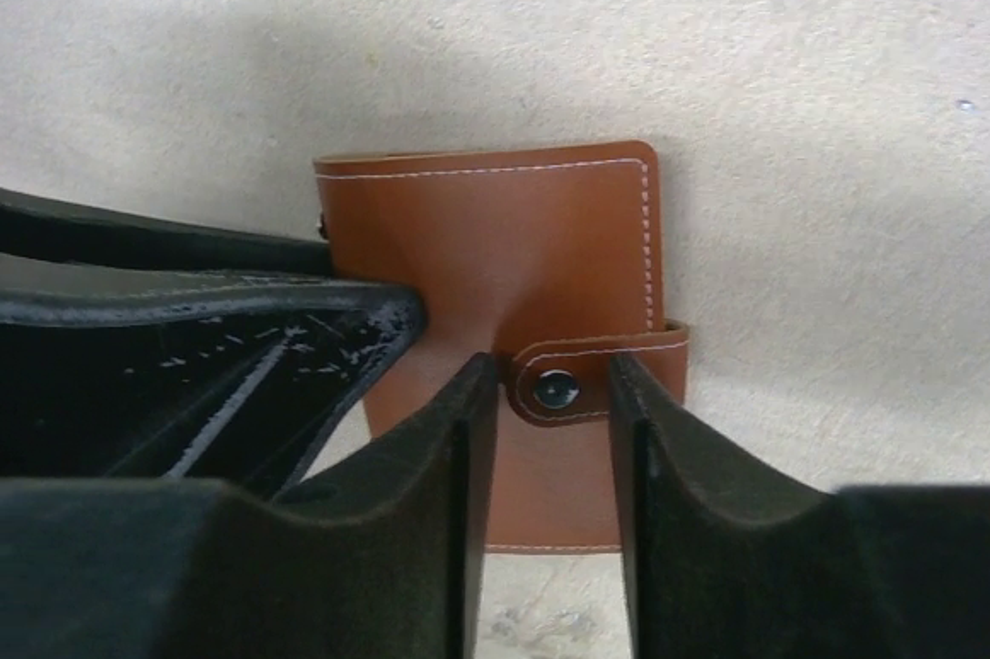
Compute the lateral displacement of the wallet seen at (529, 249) from the center of the fingertips. Answer in centimetres.
0.5 cm left
Find the depth of the wallet. Answer in centimetres.
14.5 cm
